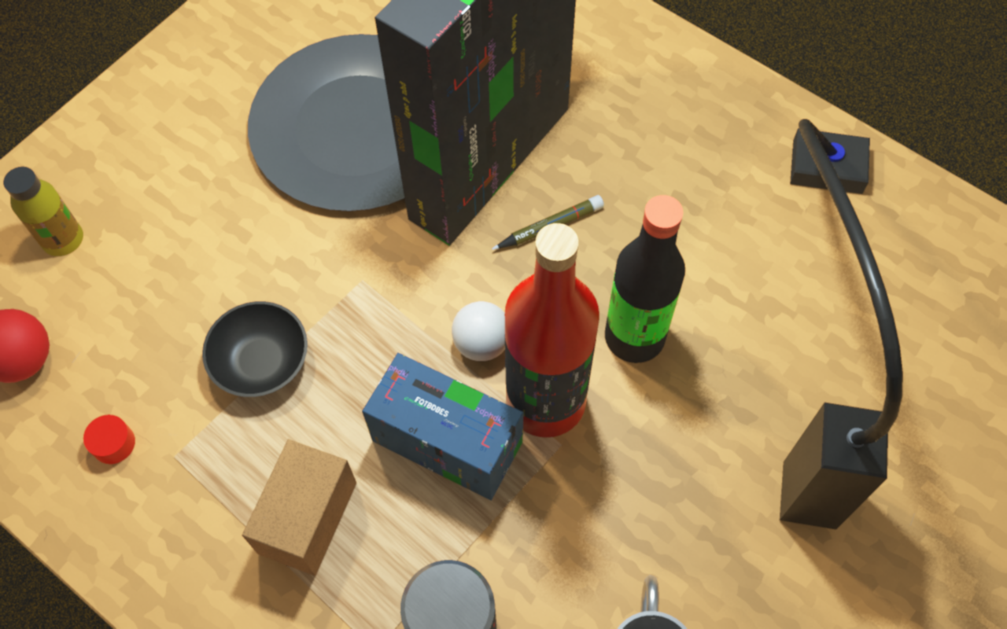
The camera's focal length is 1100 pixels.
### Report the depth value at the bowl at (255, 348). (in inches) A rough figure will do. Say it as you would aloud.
forty-two inches

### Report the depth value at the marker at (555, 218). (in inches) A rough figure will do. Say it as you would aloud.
forty-four inches

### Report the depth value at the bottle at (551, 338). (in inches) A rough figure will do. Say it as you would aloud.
thirty-three inches

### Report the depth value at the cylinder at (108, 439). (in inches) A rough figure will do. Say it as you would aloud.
forty inches

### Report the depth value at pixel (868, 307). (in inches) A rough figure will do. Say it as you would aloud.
forty-three inches

